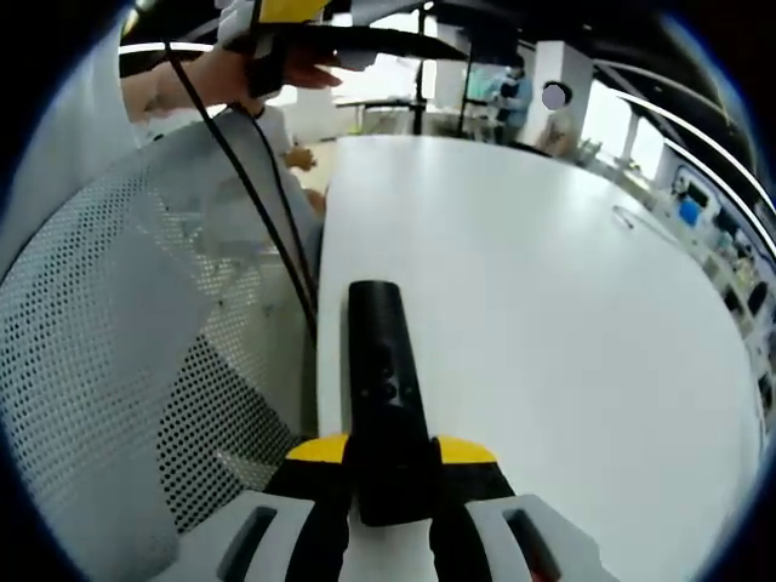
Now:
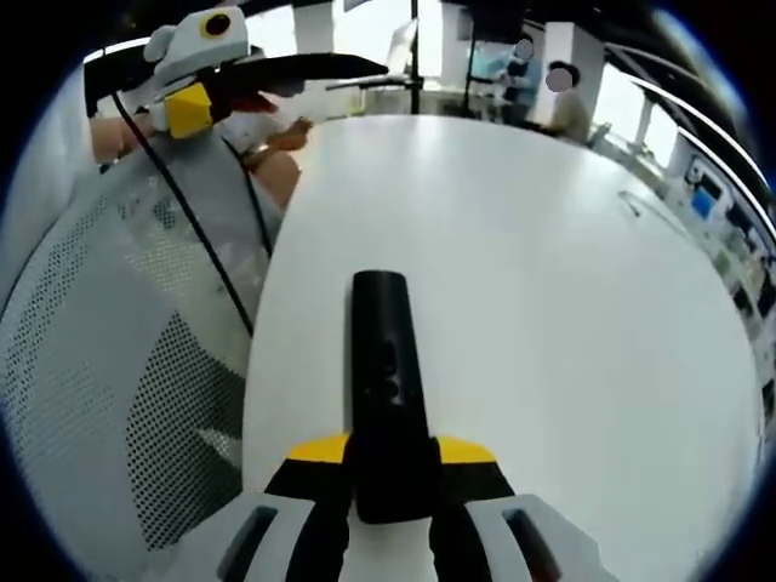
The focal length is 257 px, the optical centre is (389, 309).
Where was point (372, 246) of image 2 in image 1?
[410, 251]
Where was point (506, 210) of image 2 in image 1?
[516, 223]
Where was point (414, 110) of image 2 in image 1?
[414, 131]
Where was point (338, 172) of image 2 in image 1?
[360, 185]
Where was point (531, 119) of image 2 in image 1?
[521, 140]
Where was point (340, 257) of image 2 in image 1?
[382, 259]
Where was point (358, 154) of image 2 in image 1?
[374, 170]
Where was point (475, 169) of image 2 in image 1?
[484, 187]
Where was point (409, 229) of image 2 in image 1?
[439, 238]
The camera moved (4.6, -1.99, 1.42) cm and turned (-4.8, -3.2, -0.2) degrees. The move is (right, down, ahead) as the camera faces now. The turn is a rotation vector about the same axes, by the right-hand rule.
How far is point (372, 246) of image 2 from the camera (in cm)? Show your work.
In image 1: (410, 251)
Lens distortion: small
Without the rotation = (410, 251) rotated by (4.8, 3.2, 0.2) degrees = (425, 228)
Shift in x = 425 - 372 = 53 px
Pixels from centre = 425 - 389 = 36 px
Depth = (focal length * move right - pixels from centre * move ahead) / shift = (257 * 4.6 - 36 * 1.42) / 53 = (1182.2 - 51.12) / 53 = 1131.08 / 53 = 21.3 cm
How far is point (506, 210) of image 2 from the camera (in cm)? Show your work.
In image 1: (516, 223)
Lens distortion: too large to triangulate
Depth by eye: about 25.3 cm
